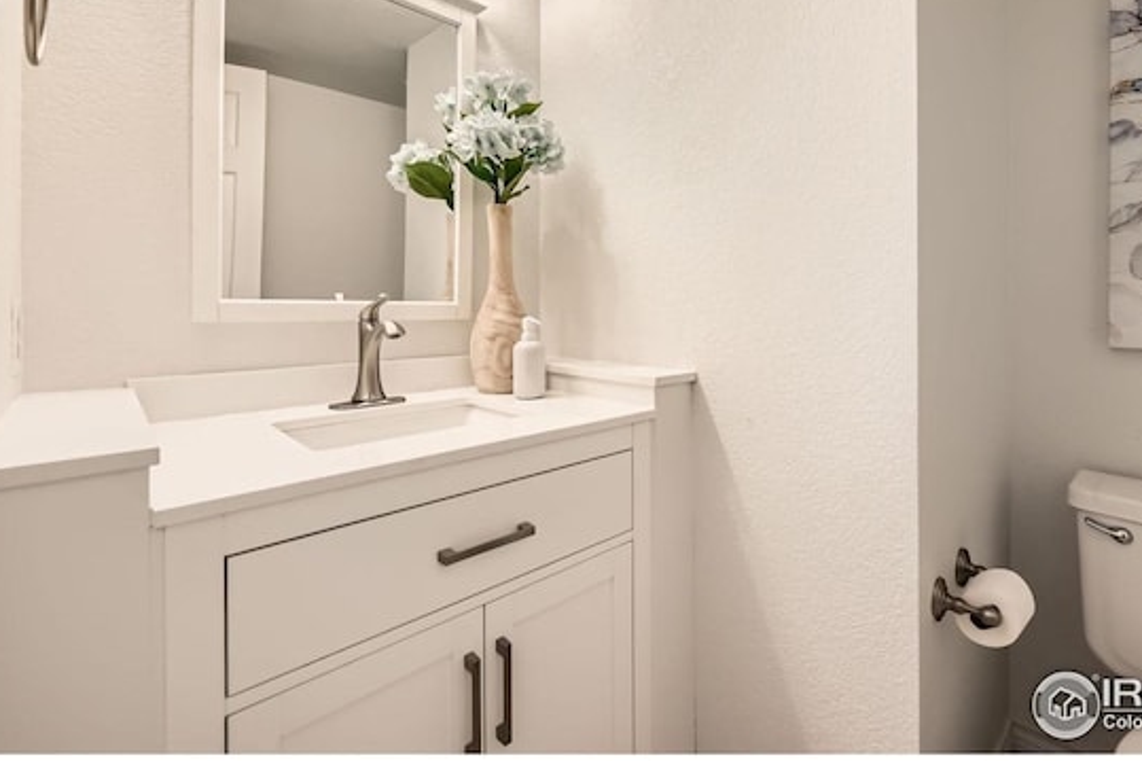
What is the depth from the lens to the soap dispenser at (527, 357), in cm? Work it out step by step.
Edges: (529, 316), (529, 400)
Real size across the line of sight ≈ 18.4 cm
Apparent size = 400 - 316 = 84 px
Focal length ≈ 560 px
Depth = focal length · real size / apparent size = 560 · 18.4 / 84 = 122.7 cm
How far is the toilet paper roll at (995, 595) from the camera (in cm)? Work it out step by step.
Edges: (995, 567), (995, 649)
Real size across the line of sight ≈ 13.8 cm
Apparent size = 649 - 567 = 82 px
Depth = focal length · real size / apparent size = 560 · 13.8 / 82 = 94.2 cm
